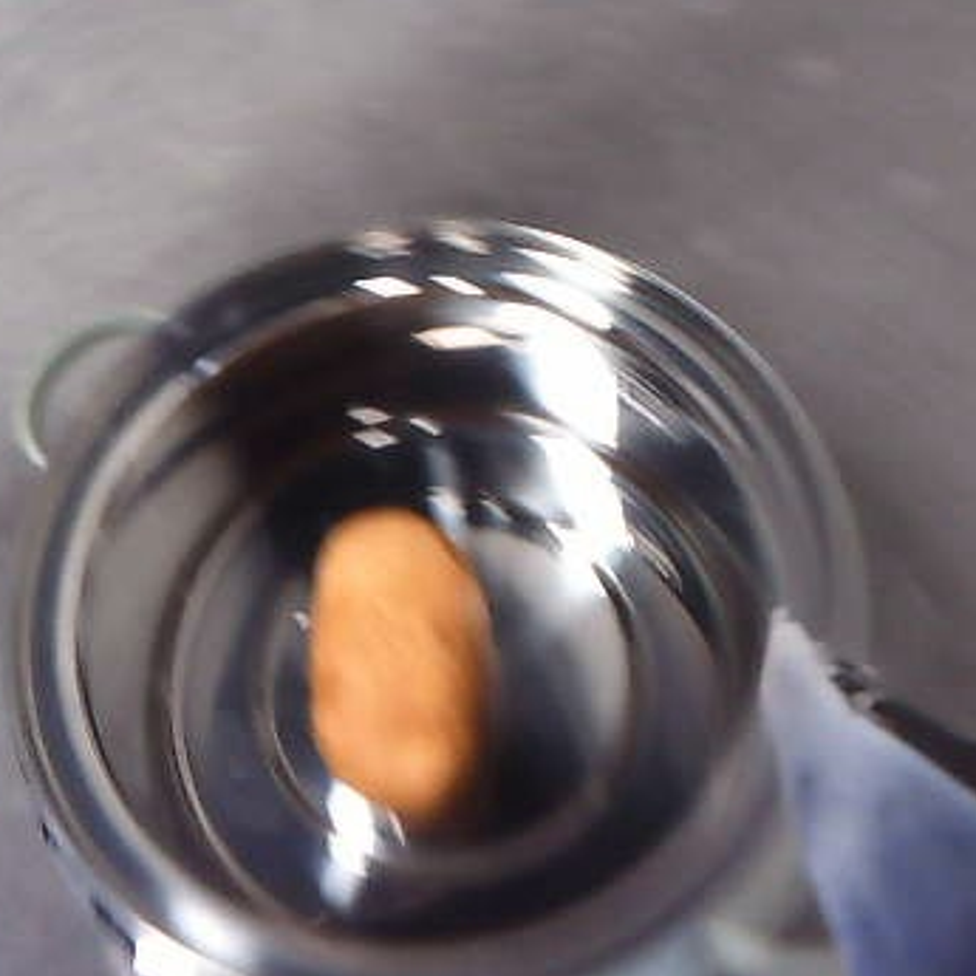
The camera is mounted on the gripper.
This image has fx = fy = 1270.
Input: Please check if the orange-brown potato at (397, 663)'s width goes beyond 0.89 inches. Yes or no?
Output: yes
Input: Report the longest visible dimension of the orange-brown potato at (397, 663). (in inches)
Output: 3.7
